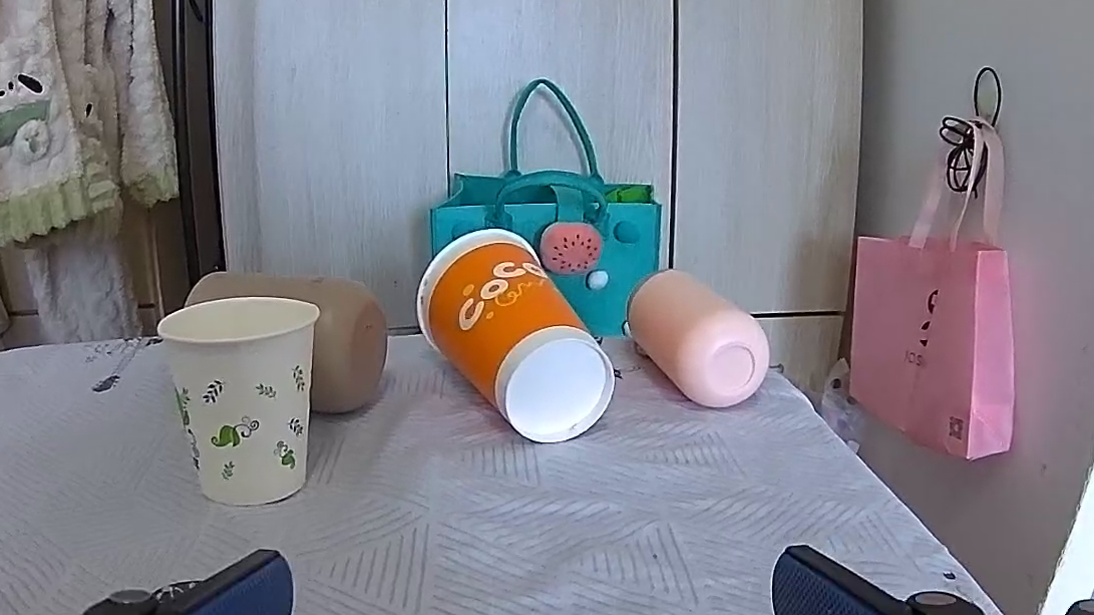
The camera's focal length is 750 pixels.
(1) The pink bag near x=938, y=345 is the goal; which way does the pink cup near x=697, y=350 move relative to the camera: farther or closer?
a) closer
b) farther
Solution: b
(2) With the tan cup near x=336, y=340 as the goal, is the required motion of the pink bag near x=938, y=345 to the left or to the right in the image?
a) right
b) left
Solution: b
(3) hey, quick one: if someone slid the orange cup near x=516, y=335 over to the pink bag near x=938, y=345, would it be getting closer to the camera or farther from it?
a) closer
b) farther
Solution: b
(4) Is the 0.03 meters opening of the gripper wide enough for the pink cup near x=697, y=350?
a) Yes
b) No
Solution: b
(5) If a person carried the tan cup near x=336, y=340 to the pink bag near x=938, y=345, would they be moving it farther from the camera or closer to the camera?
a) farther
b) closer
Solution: a
